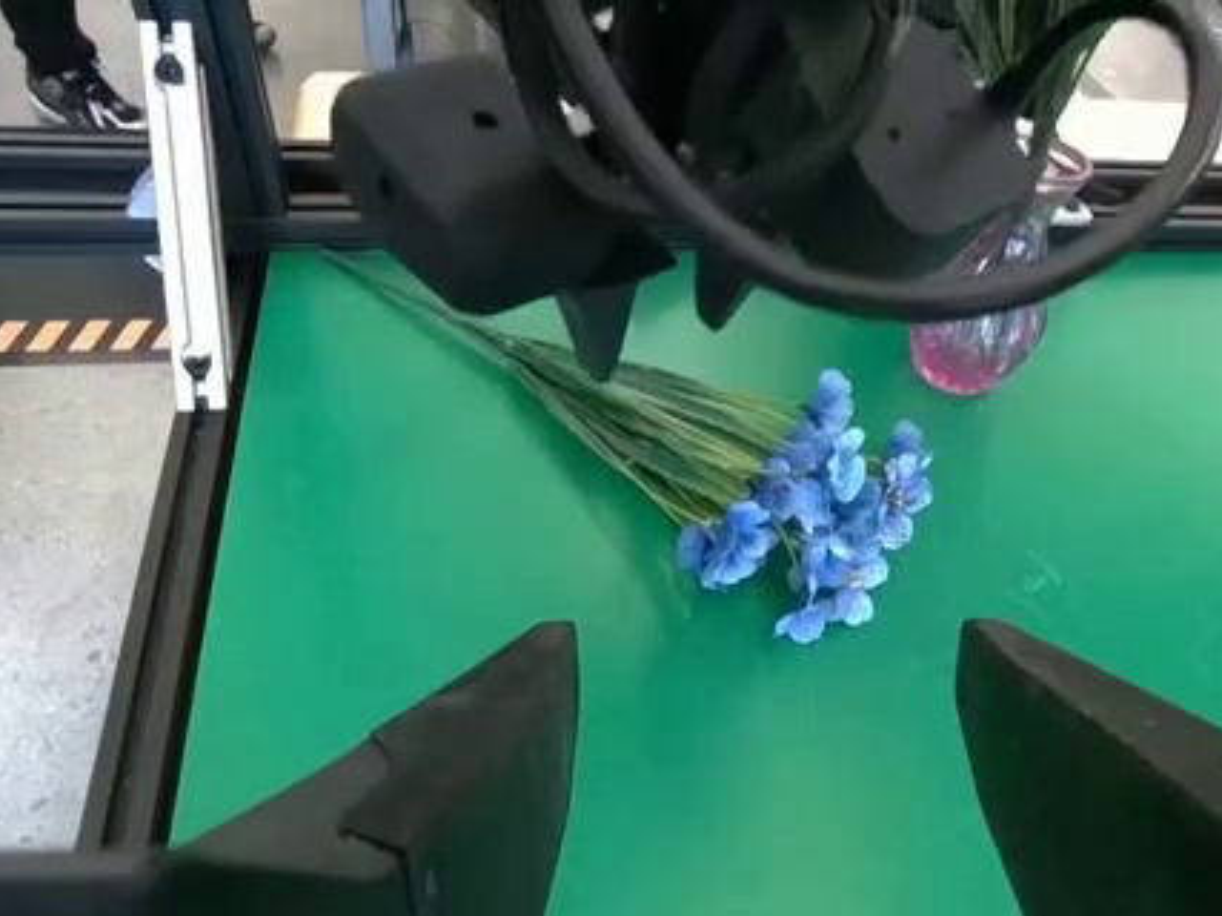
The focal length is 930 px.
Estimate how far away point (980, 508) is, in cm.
39.2
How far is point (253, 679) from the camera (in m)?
0.30
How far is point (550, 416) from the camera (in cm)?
39.5
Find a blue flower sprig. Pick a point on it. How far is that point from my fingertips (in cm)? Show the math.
Where the fingertips would meet: at (767, 666), depth: about 10.9 cm
Blue flower sprig: at (837, 502), depth: about 32.2 cm
Forward = object depth - fingertip depth = 32.2 - 10.9 = 21.3 cm
Right of the fingertips: about 4.5 cm
Down from the fingertips: about -2.1 cm
Total distance = sqrt(forward^2 + right^2 + down^2) = sqrt(21.3^2 + 4.5^2 + (-2.1)^2) = 21.9 cm
